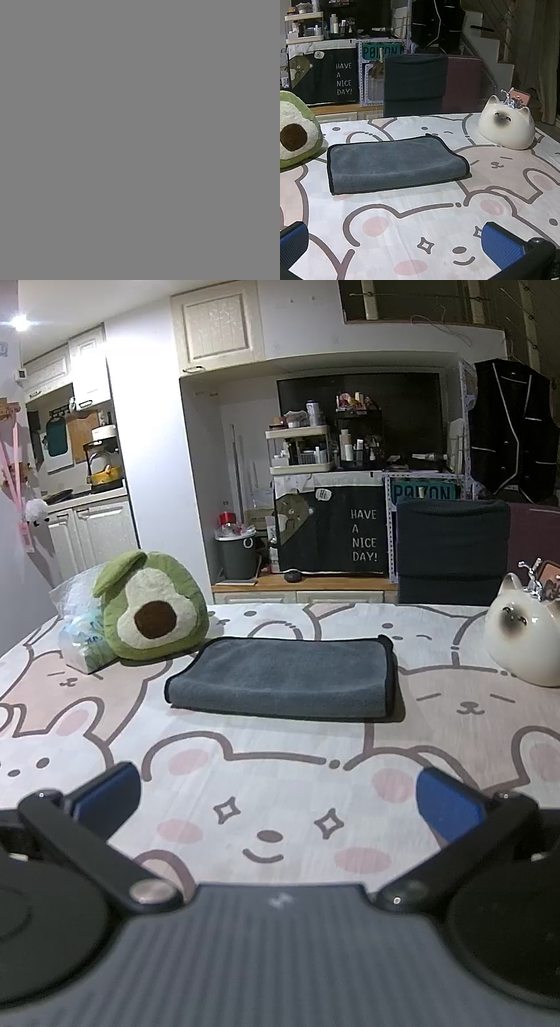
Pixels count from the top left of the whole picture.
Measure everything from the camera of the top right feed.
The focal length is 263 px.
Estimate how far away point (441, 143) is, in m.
0.656
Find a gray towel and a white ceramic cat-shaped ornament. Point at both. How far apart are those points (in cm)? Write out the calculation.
Gray towel: pixel (396, 164), depth ~ 57.7 cm
White ceramic cat-shaped ornament: pixel (506, 126), depth ~ 65.4 cm
Offset across the image ~ 31.3 cm
Depth offset = 65.4 - 57.7 = 7.7 cm
Straight-line distance = sqrt(offset across the image**2 + depth offset**2) = sqrt(31.3**2 + 7.7**2) = 32.2 cm
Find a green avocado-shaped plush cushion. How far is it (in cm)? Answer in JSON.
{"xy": [280, 133], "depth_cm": 53.1}
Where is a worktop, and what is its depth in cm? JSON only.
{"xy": [381, 233], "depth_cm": 41.8}
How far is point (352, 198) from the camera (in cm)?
49.0
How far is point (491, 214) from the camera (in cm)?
46.0
